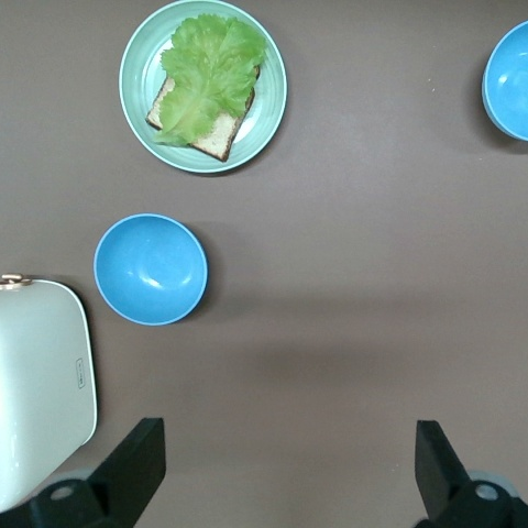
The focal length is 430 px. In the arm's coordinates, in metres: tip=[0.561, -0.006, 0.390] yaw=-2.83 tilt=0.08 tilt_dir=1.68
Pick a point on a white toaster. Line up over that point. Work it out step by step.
White toaster: at (31, 413)
Going straight down, the gripper lands at: (316, 267)
Offset right in the image ≈ -0.300 m
Offset up in the image ≈ -0.128 m
Image right, in the arm's axes = (cos(yaw), sin(yaw)) = (cos(-2.83), sin(-2.83)) = (-0.952, -0.307)
Image up, in the arm's axes = (-sin(yaw), cos(yaw)) = (0.307, -0.952)
Move = offset right · image right + offset up · image up = -0.300 · (-0.952, -0.307) + (-0.128) · (0.307, -0.952) = (0.246, 0.214) m
Goal = tip + move = (0.561, -0.006) + (0.246, 0.214) = (0.807, 0.208) m
Distance to move = √(0.246² + 0.214²) = 0.326 m
Lined up before moving (within 0.02 m)? 0.326 ≥ 0.02, so no
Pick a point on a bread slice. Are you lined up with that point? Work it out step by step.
Bread slice: at (217, 143)
Going straight down, the gripper lands at: (316, 267)
Offset right in the image ≈ -0.116 m
Offset up in the image ≈ 0.157 m
Image right, in the arm's axes = (cos(yaw), sin(yaw)) = (cos(-2.83), sin(-2.83)) = (-0.952, -0.307)
Image up, in the arm's axes = (-sin(yaw), cos(yaw)) = (0.307, -0.952)
Move = offset right · image right + offset up · image up = -0.116 · (-0.952, -0.307) + 0.157 · (0.307, -0.952) = (0.159, -0.114) m
Goal = tip + move = (0.561, -0.006) + (0.159, -0.114) = (0.720, -0.120) m
Distance to move = √(0.159² + (-0.114)²) = 0.196 m
Lined up (within 0.02 m)? 0.196 ≥ 0.02, so no
